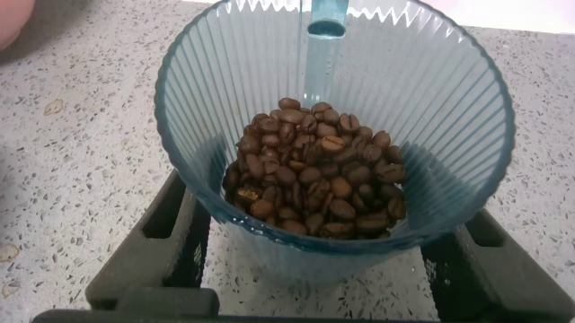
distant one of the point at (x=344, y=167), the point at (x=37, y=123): The point at (x=37, y=123).
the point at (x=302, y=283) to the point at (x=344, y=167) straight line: 7 centimeters.
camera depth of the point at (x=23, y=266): 15 centimeters.
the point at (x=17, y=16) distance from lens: 22 centimeters.
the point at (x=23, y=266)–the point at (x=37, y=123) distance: 10 centimeters.
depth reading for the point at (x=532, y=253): 16 centimeters.
